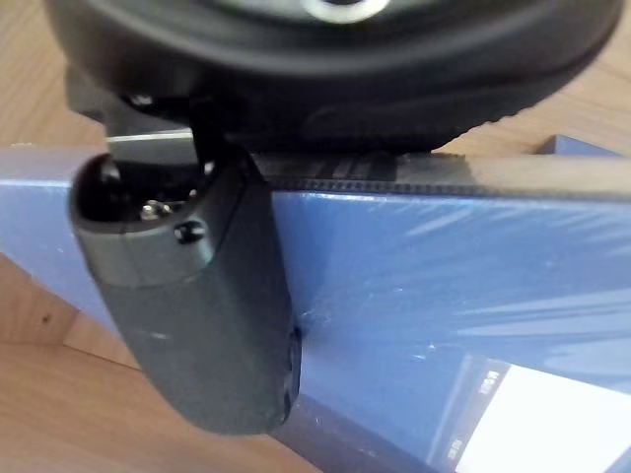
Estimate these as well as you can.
[request] Distance from camera to the surface at [49, 199] minus distance to the surface at [545, 229]: what is it?
Options: 8.9 centimeters | 5.5 centimeters | 3.4 centimeters
[reply] 3.4 centimeters
[request] Distance from camera to the surface at [16, 32] minus distance to the surface at [152, 258]: what is it?
Options: 17.7 centimeters | 11.0 centimeters
[reply] 17.7 centimeters
[request] Between the surface at [152, 258] and the plastic-wrapped cover @ [444, 287], how far is it?
Options: 0.8 centimeters | 6.7 centimeters | 3.2 centimeters | 1.6 centimeters
[reply] 6.7 centimeters
[request] Give an estimate of the distance between the surface at [472, 289] and the surface at [545, 229]. Answer in centimeters.
[reply] 2.1 centimeters
[request] How distant is the surface at [49, 199] from the surface at [607, 425]?
Options: 9.3 centimeters | 4.4 centimeters | 19.9 centimeters | 2.0 centimeters
[reply] 19.9 centimeters
